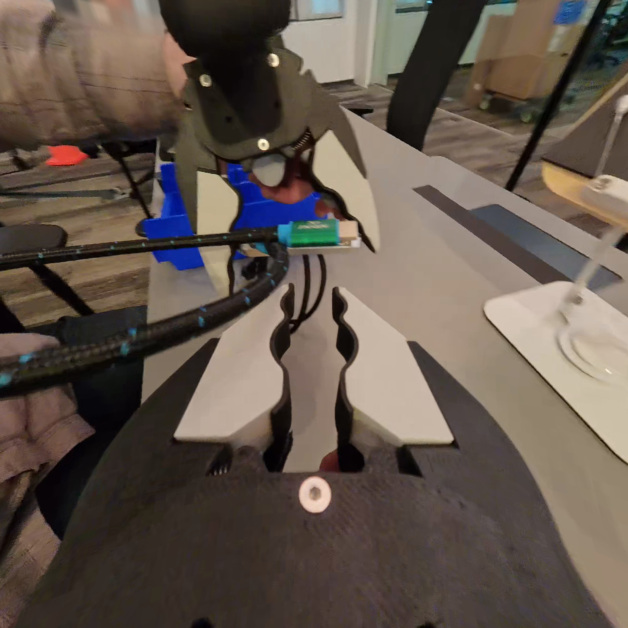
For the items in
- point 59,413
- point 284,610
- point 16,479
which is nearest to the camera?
point 284,610

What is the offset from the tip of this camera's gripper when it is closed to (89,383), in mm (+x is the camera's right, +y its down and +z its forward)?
(-299, 106, 198)

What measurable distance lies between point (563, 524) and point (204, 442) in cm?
31.8

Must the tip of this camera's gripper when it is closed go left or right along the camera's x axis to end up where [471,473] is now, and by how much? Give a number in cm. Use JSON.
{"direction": "right", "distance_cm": 3.4}

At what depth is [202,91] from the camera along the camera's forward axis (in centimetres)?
15.3

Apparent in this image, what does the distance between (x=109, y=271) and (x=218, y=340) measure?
6.221 ft

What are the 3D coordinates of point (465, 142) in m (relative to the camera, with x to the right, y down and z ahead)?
(1.491, -1.681, 2.586)

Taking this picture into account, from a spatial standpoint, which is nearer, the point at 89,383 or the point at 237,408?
the point at 237,408

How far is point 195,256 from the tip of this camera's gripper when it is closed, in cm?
35.3

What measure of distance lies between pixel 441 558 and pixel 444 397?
0.128ft

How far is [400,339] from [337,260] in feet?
1.234

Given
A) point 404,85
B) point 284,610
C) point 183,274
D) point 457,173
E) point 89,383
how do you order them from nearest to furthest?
point 284,610 < point 89,383 < point 183,274 < point 457,173 < point 404,85

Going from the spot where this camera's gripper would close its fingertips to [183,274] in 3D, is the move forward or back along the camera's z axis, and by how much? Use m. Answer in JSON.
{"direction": "forward", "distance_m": 0.295}

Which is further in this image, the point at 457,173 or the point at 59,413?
the point at 457,173

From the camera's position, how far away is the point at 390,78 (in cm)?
447.1

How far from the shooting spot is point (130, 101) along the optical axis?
0.226m

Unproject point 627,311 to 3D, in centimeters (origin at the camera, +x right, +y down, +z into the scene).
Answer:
(42.6, -0.3, 35.8)

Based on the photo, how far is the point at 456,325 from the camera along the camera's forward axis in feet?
1.172

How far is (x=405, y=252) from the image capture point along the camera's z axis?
1.524 ft

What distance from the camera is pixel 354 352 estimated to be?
3.61 inches

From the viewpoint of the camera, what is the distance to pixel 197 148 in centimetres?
16.5

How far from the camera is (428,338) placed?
0.347m

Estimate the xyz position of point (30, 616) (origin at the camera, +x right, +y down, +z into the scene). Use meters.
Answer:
(-0.042, 0.045, 0.039)

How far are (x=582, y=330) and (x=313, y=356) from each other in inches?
13.37

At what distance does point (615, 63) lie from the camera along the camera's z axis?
3.665 meters

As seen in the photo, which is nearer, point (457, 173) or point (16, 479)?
point (16, 479)

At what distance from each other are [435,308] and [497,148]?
3.041 m
